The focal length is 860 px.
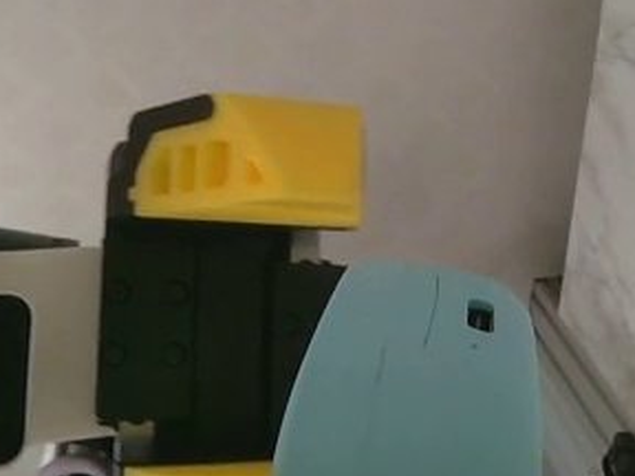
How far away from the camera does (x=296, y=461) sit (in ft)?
0.267

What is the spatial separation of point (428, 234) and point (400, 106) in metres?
0.122

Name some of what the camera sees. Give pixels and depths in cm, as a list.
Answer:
- case (400, 470): 8.0 cm

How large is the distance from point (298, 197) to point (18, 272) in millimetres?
96

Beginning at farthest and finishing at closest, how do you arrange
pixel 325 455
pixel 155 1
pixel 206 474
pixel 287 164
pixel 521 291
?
pixel 521 291, pixel 155 1, pixel 206 474, pixel 287 164, pixel 325 455

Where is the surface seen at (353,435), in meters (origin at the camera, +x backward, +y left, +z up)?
(-0.082, -0.004, -0.018)

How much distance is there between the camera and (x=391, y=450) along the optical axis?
0.266ft

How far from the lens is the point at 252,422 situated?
0.225 m

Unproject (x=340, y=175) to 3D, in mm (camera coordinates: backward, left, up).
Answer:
(-173, -5, 13)

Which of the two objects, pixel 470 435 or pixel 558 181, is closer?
pixel 470 435

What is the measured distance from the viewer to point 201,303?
228mm

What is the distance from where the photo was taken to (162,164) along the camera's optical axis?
20.0 centimetres

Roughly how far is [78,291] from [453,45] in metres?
0.529

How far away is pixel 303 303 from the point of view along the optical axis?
0.232 meters

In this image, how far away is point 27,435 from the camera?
22.4cm

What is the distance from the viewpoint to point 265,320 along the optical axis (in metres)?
0.230

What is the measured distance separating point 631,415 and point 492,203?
0.231 m

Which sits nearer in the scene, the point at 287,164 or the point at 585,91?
the point at 287,164
